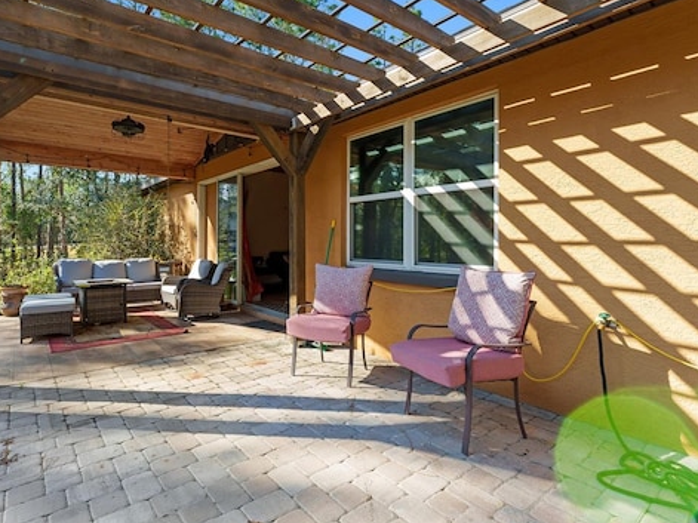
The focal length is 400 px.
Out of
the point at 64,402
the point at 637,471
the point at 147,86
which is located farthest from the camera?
the point at 147,86

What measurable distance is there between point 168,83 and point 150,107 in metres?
0.40

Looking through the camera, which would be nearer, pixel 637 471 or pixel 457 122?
pixel 637 471

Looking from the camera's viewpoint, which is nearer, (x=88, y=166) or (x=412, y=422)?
(x=412, y=422)

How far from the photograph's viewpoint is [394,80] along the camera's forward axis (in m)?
3.68

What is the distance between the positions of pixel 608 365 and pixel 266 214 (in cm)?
784

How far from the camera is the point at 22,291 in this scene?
6.22m

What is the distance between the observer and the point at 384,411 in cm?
316

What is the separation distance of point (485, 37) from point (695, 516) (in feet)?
10.0

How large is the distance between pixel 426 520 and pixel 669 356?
1.91 m

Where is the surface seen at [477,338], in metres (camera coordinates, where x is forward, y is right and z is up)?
(3.12, 0.92, -0.56)

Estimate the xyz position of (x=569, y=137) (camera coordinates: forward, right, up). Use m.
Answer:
(3.16, 1.60, 0.93)

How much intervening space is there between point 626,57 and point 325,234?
336 centimetres

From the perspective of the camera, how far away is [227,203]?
790cm

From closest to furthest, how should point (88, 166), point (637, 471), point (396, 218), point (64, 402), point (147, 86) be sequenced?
point (637, 471), point (64, 402), point (147, 86), point (396, 218), point (88, 166)

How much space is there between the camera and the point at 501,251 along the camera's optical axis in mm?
3560

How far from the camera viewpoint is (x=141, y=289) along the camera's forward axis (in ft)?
22.2

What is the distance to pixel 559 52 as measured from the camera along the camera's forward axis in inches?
125

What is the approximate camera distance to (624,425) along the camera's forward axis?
9.81 feet

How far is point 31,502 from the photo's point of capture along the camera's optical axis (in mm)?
1835

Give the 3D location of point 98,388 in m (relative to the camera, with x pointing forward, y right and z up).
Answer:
(3.29, -2.18, -1.10)

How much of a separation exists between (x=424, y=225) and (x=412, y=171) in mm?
593

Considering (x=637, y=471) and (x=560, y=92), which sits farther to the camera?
(x=560, y=92)
